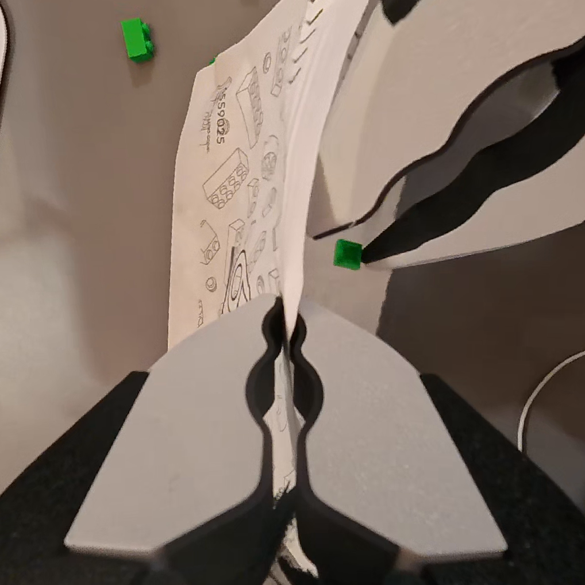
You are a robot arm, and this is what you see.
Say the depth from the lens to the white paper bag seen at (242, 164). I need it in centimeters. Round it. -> 18 cm
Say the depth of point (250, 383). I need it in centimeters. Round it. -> 9 cm
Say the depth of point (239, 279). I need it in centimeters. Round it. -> 17 cm
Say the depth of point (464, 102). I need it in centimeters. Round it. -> 10 cm
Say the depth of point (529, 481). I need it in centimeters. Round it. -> 7 cm
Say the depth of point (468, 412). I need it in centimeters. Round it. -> 9 cm
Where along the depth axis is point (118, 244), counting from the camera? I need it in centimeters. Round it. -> 26 cm
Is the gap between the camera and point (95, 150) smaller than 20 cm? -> No
